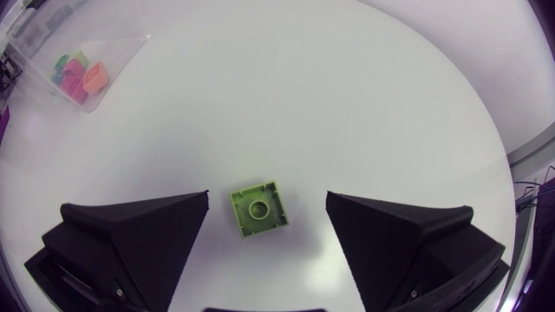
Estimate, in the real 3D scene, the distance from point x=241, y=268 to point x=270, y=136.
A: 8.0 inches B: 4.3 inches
B
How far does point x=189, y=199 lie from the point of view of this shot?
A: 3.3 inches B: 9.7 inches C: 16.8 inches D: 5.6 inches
A
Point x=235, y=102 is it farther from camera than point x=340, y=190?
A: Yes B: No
A
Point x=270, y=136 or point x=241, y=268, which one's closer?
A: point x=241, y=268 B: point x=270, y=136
A
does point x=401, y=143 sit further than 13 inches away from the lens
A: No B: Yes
A
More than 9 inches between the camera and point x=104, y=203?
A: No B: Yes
A
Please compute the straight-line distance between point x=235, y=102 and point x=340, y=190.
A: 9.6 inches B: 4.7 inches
B
